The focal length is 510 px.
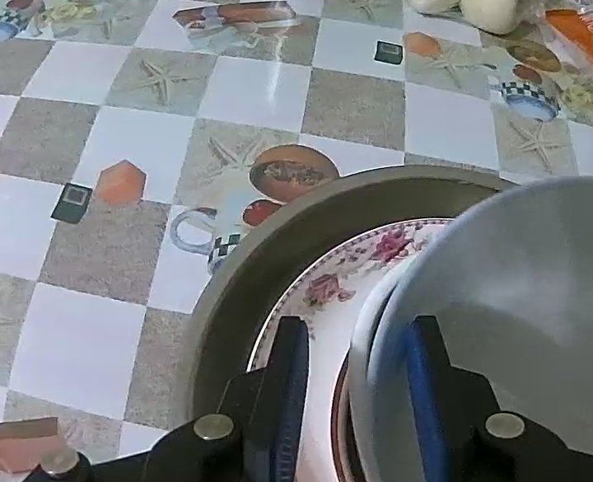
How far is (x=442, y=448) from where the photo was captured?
7.4cm

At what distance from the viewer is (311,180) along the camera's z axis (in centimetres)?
29.5

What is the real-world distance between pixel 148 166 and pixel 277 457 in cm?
24.2

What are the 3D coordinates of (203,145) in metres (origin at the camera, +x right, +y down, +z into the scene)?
(-0.057, -0.057, 0.300)

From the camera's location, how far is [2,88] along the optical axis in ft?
1.01

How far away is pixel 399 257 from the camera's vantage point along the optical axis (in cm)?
23.0

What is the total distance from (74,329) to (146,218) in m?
0.07

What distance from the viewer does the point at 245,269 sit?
207mm

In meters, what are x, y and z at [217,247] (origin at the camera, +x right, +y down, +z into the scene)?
(-0.043, 0.004, 0.272)

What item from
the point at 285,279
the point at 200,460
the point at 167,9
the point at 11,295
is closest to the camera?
the point at 200,460

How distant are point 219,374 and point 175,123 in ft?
0.58

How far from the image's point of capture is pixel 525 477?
0.06 meters

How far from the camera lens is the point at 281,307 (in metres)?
0.20

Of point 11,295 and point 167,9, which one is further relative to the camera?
point 167,9

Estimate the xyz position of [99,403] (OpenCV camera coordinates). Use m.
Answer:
(-0.099, 0.081, 0.229)

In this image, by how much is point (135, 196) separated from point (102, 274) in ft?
0.17

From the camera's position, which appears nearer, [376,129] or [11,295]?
[11,295]

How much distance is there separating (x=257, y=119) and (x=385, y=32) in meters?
0.14

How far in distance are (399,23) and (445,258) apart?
0.30 metres

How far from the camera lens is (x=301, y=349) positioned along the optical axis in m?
0.11

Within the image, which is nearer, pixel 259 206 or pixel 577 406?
pixel 577 406

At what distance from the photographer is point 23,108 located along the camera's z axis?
30.3cm

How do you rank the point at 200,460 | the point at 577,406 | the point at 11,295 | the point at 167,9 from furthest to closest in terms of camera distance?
1. the point at 167,9
2. the point at 11,295
3. the point at 577,406
4. the point at 200,460
